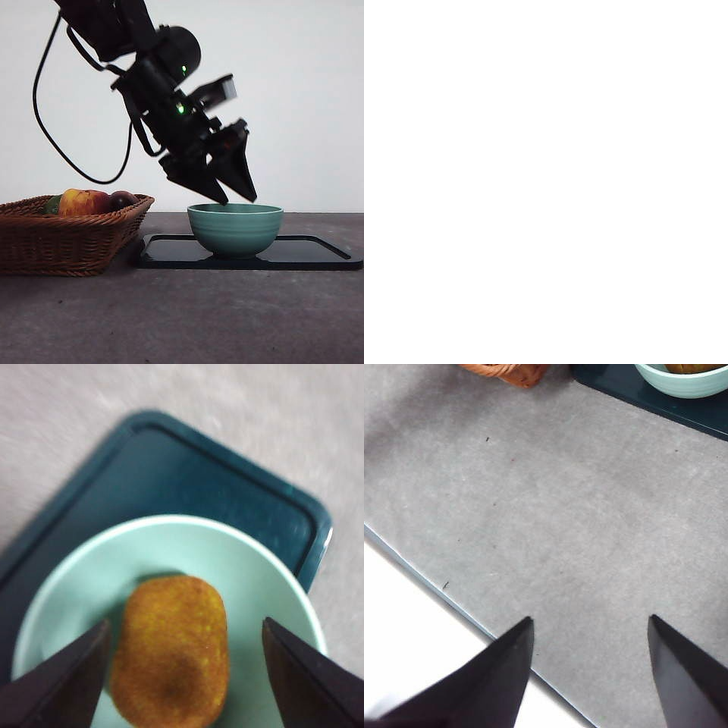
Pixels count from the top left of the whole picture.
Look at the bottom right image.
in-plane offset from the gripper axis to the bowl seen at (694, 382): right 3.1 in, then up 3.6 in
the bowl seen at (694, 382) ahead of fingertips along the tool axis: 7.1 in
